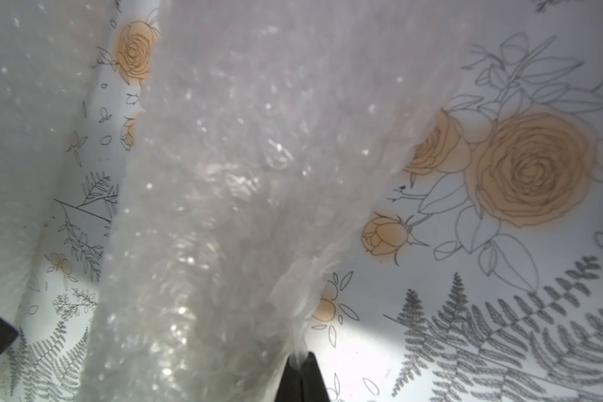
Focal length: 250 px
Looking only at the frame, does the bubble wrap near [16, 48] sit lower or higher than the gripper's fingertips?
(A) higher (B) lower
(A) higher
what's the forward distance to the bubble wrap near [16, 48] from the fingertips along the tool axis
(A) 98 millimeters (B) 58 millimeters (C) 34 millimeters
(B) 58 millimeters
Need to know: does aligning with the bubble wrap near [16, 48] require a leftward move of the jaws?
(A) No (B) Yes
(B) Yes
